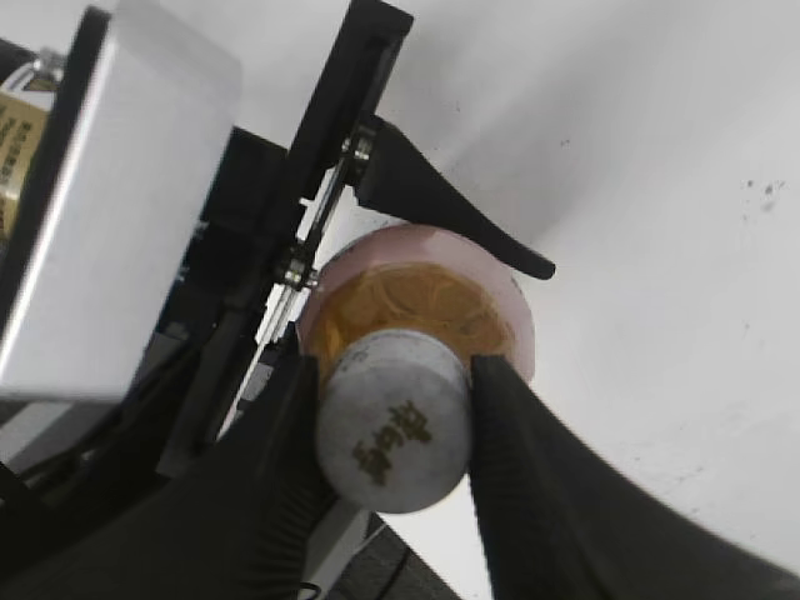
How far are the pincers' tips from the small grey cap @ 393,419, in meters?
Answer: 0.016 m
